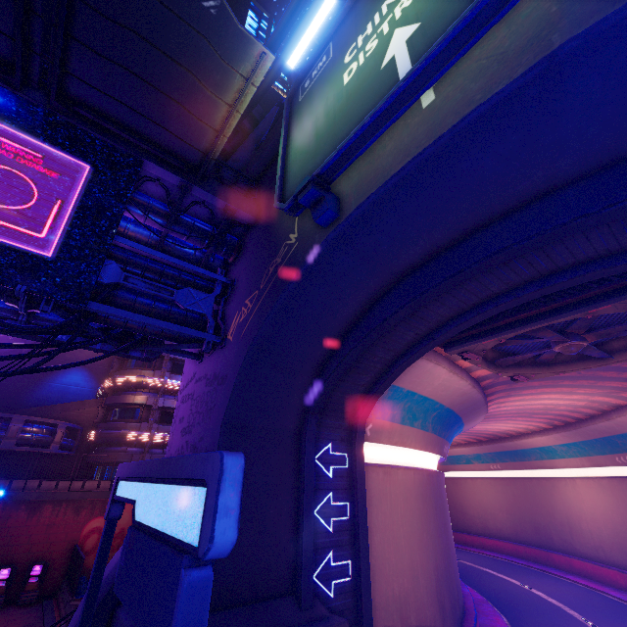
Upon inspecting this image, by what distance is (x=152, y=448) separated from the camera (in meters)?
27.4

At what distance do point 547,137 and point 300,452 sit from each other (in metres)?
9.19

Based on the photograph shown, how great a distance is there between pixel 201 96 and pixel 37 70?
3758mm

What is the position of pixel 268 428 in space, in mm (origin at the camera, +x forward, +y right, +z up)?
(9086, -1292, -3336)

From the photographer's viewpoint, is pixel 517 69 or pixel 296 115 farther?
pixel 296 115

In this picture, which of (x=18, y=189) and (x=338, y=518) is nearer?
(x=18, y=189)

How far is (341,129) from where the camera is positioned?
6.54m

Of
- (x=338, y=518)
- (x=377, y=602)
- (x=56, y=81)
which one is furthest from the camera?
(x=377, y=602)

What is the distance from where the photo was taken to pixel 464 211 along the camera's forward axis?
6.45 metres

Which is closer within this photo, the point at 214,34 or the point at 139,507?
the point at 139,507

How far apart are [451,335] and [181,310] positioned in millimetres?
8315

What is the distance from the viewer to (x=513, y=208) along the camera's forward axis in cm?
634

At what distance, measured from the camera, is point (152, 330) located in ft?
31.2

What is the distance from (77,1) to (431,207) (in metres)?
8.46

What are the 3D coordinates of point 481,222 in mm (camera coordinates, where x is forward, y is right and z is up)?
(6742, 3613, 1949)

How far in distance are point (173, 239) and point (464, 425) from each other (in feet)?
65.2

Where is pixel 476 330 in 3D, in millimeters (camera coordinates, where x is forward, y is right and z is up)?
(9359, 4870, -512)

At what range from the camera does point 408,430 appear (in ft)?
44.4

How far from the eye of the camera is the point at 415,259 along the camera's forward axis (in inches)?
304

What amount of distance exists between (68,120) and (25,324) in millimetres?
5513

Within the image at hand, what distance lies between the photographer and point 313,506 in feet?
28.8

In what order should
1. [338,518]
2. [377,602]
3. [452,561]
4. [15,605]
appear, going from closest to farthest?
[338,518] → [377,602] → [452,561] → [15,605]

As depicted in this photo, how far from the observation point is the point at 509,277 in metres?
7.60
